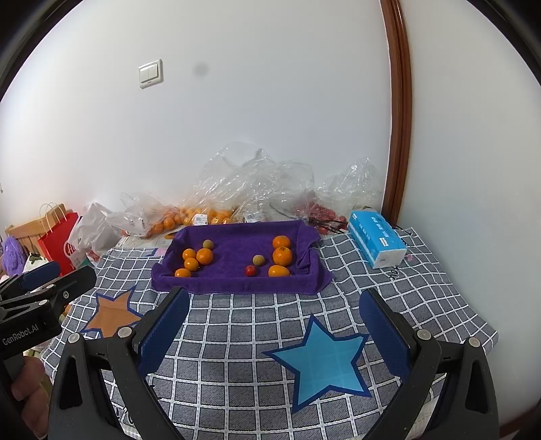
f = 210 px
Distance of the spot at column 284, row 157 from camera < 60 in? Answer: yes
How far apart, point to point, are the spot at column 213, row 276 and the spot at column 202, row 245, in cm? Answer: 12.3 cm
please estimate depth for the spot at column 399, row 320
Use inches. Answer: 2.9 in
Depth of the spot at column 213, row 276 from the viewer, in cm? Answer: 43.8 cm
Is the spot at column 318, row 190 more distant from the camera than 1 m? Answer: no
